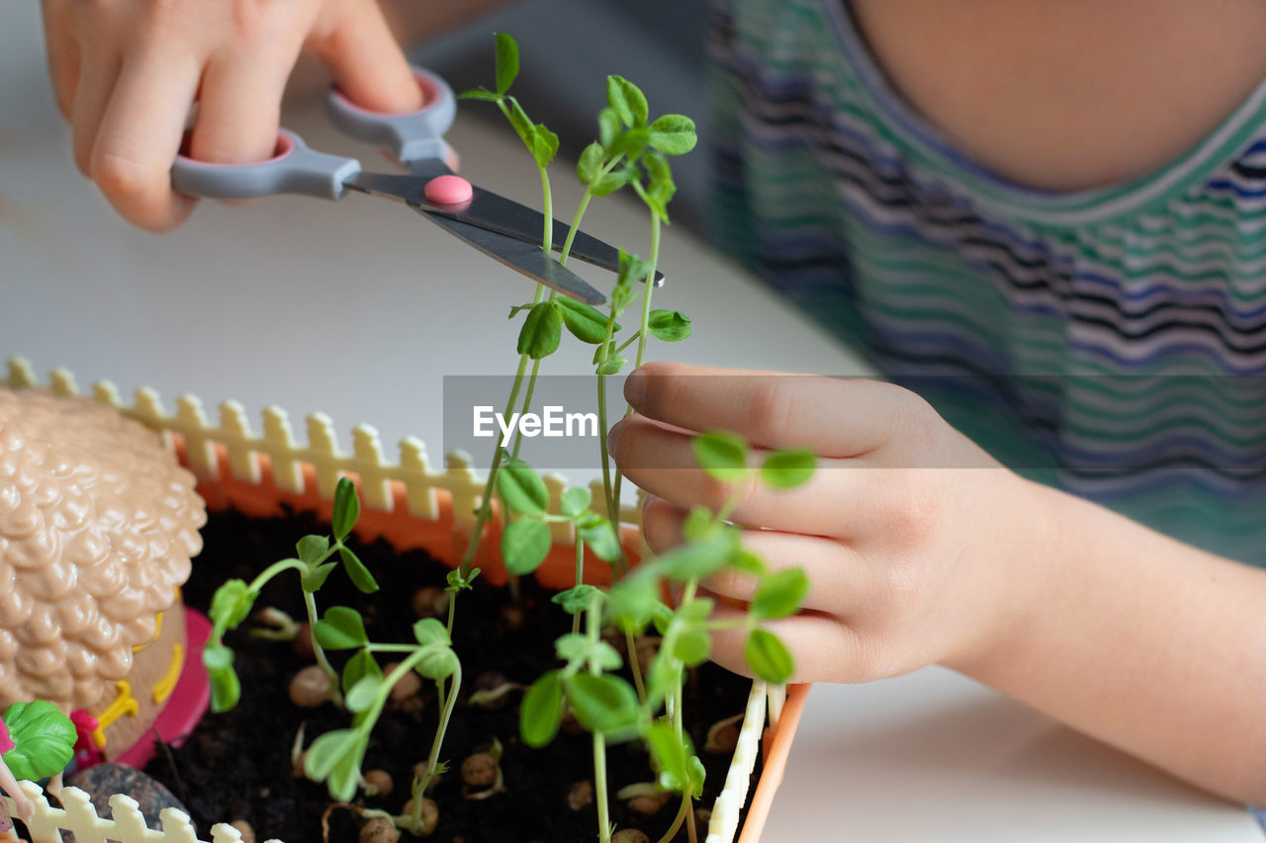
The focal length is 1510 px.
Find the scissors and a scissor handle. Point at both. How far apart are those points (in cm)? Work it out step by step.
Scissors: pixel (415, 189), depth ≈ 39.3 cm
Scissor handle: pixel (267, 175), depth ≈ 40.1 cm
Gap across the image ≈ 4.1 cm
Depth gap = 40.1 − 39.3 = 0.8 cm
Distance = √(gap across the image² + depth gap²) = √(4.1² + 0.8²) = 4.2 cm
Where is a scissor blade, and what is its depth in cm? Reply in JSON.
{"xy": [530, 229], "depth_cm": 37.0}
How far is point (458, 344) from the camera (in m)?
0.52
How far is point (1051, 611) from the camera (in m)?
0.38
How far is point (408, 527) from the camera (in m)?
0.41
